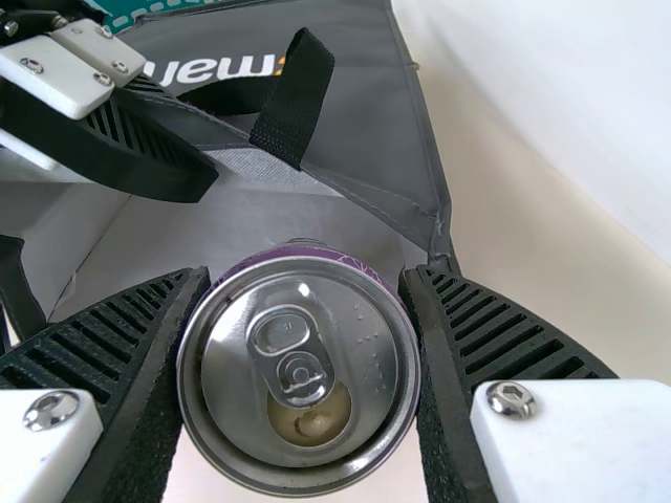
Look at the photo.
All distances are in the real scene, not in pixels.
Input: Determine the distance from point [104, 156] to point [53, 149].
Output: 2 cm.
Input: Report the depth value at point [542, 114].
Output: 42 cm.
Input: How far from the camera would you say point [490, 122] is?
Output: 49 cm.
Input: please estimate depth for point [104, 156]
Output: 18 cm.
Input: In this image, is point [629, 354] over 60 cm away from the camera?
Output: No.
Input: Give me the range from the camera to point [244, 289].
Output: 9 cm.
